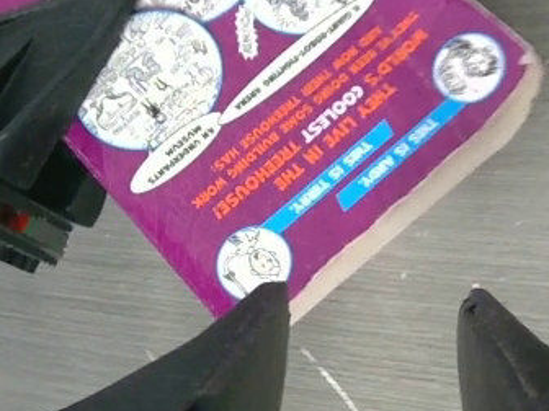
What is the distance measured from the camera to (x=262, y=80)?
23.2cm

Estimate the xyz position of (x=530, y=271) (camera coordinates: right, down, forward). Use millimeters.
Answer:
(111, 29, 294)

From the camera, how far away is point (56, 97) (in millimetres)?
234

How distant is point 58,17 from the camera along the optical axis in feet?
0.81

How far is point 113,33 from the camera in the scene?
24.6cm

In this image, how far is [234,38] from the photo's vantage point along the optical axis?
9.39 inches

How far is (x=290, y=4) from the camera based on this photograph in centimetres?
23.6

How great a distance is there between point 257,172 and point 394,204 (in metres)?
0.04

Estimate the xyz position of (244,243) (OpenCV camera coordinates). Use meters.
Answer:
(-0.008, 0.012, 0.220)

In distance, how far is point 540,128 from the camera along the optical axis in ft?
0.91

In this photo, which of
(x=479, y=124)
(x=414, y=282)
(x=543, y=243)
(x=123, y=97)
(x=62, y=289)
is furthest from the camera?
(x=62, y=289)

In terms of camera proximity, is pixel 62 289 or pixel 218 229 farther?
pixel 62 289

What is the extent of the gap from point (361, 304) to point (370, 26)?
6.16 inches

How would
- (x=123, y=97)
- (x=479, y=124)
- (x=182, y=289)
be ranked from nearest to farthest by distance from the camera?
1. (x=479, y=124)
2. (x=123, y=97)
3. (x=182, y=289)

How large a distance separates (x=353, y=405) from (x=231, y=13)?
8.36 inches

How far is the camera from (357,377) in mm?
355

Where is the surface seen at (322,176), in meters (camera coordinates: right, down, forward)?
(0.015, -0.009, 0.218)

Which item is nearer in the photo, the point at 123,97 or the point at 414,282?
the point at 123,97

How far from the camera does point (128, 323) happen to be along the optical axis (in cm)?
42.5

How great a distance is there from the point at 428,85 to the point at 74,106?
0.12m

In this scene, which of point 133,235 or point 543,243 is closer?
point 543,243

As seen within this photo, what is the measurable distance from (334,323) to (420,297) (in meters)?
0.05

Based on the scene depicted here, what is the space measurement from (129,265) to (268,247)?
0.21 meters
